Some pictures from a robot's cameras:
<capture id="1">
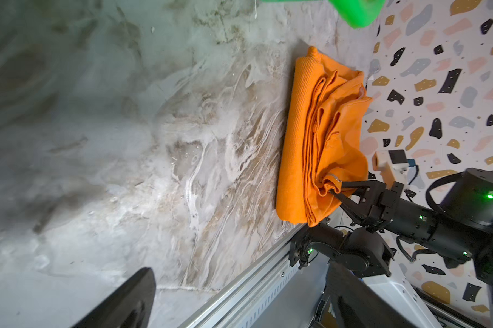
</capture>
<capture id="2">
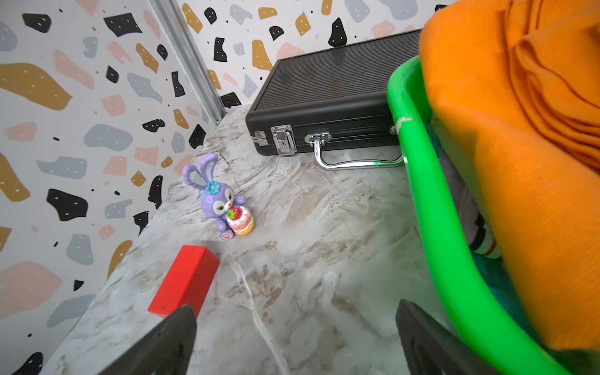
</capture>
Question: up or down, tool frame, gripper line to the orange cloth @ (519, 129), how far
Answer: Up: 68 mm.

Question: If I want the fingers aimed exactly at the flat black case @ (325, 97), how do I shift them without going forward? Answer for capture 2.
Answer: Right: 34 mm and up: 68 mm.

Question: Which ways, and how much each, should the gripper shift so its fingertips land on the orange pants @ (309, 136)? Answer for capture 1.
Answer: Right: 100 mm, up: 3 mm and forward: 201 mm.

